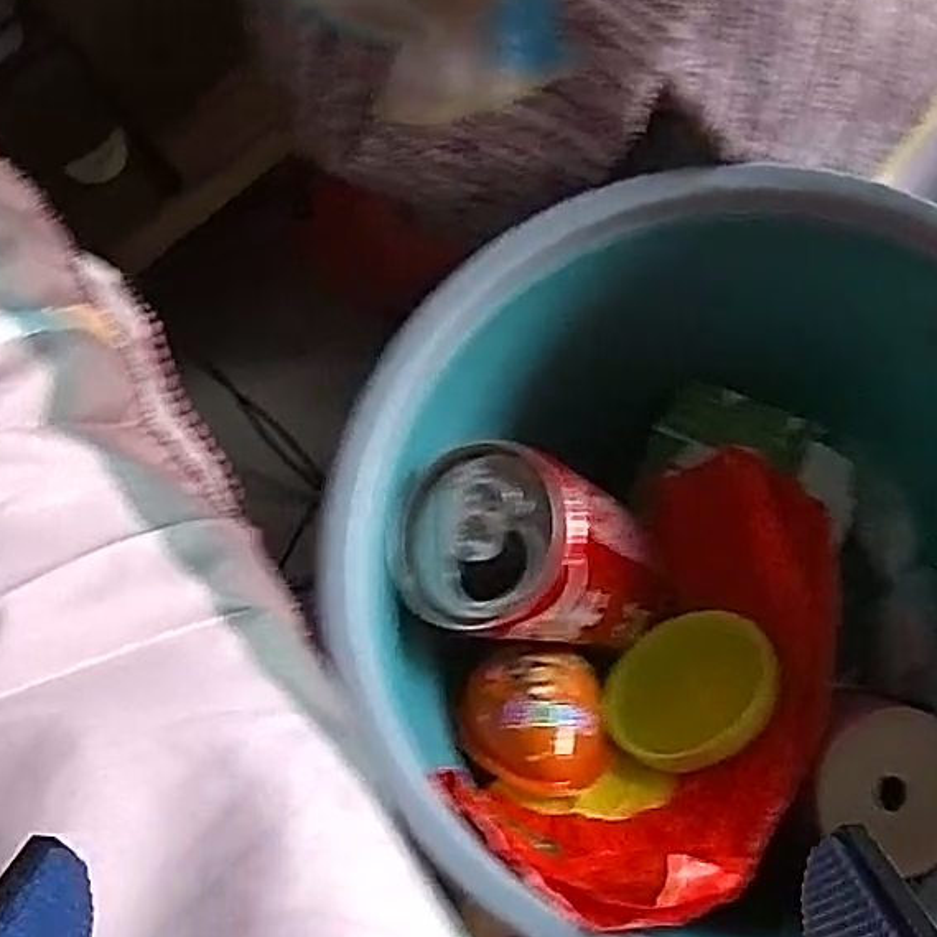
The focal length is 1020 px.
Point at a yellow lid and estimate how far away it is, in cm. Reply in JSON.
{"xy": [690, 690], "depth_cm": 30.4}
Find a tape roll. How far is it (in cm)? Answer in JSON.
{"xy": [901, 789], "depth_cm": 28.5}
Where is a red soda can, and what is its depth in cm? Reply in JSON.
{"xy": [522, 555], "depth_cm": 27.5}
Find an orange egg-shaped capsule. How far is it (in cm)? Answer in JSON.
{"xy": [531, 715], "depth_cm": 29.0}
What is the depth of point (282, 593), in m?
0.257
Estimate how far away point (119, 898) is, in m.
0.185
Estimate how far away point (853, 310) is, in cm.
30.3
